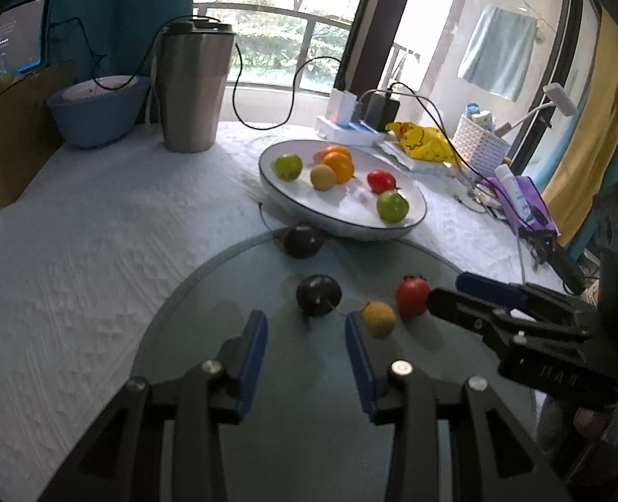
distance between the dark plum at (317, 295) and the spot at (437, 150) (centimetres) ... 36.6
camera range to the dark plum at (317, 295) (centimetres) ... 14.9
the spot at (393, 287) z-depth (centimetres) ... 19.8
distance from camera to the spot at (136, 386) (centimetres) ... 6.1
real distance the spot at (299, 233) to the spot at (165, 347) (centimetres) ... 11.7
